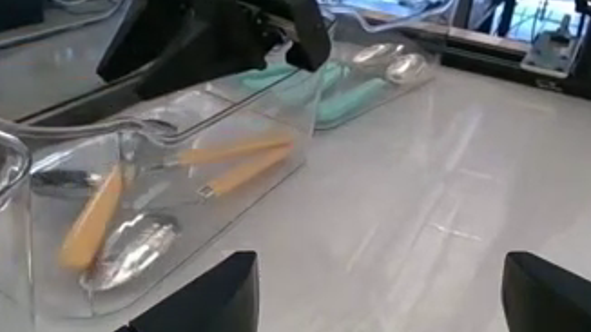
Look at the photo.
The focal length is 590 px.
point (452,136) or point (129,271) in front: point (129,271)
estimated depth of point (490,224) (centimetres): 39.1
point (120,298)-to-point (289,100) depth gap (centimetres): 14.4
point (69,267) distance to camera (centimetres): 31.3
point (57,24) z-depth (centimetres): 324.1
